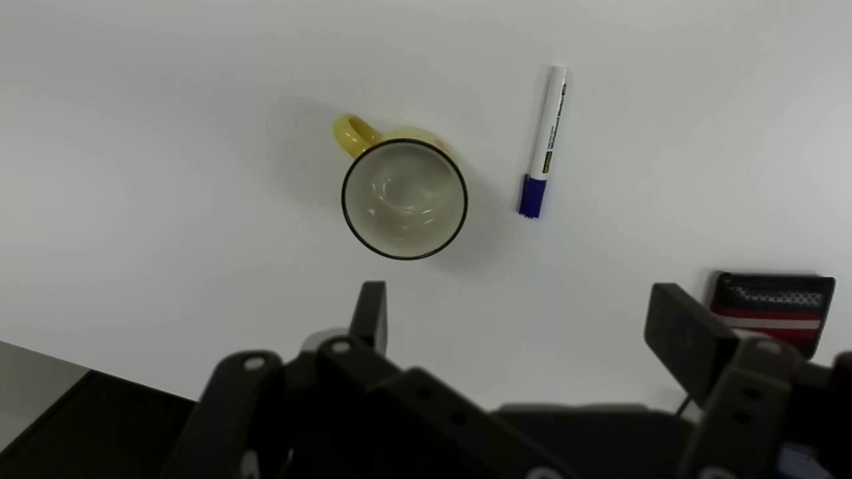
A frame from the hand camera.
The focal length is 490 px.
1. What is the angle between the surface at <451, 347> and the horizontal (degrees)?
Around 0°
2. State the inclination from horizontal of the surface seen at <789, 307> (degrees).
Around 15°
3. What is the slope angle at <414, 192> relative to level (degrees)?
Around 2°
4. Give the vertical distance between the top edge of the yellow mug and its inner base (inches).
Around 3.1 inches
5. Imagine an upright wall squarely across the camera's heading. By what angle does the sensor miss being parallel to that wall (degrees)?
Around 67°
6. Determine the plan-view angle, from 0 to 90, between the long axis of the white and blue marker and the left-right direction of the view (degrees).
Around 83°
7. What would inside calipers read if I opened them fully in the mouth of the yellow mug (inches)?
Around 3.5 inches
